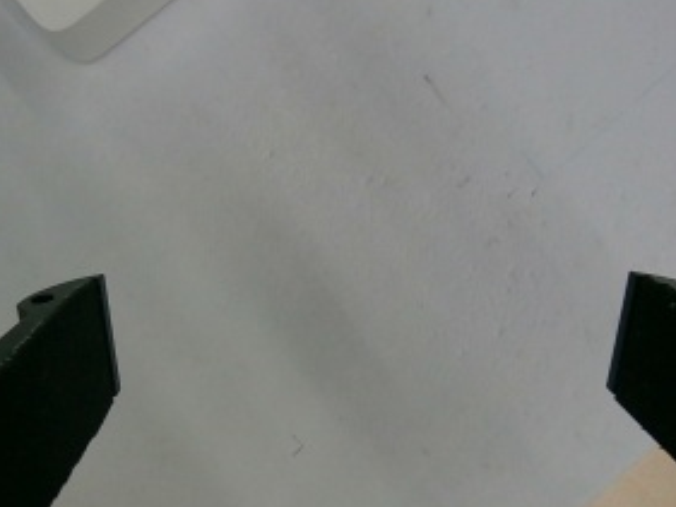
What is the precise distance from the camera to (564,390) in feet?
0.738

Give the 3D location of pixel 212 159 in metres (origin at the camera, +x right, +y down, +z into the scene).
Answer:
(-0.049, -0.037, 0.204)

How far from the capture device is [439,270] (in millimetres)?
217

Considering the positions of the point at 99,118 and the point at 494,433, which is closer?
the point at 99,118

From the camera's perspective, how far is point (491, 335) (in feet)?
0.723

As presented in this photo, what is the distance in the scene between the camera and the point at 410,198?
21.5 cm

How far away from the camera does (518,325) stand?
22.2cm

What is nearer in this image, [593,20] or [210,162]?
[210,162]

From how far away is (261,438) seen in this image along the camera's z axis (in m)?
0.207

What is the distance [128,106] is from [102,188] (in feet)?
0.110

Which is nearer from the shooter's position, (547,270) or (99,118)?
(99,118)

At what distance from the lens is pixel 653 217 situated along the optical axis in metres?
0.230

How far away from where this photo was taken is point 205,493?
8.05 inches

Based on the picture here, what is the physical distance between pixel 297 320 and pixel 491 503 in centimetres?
11.3

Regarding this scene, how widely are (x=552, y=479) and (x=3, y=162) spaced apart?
25.7 centimetres

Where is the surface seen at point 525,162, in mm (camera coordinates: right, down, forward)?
(77, -38, 222)

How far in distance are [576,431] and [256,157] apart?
17.6 cm

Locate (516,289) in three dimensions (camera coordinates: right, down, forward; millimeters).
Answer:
(73, 15, 221)

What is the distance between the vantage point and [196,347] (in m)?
0.204

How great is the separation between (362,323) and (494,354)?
0.057 meters

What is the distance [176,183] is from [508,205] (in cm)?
13.5
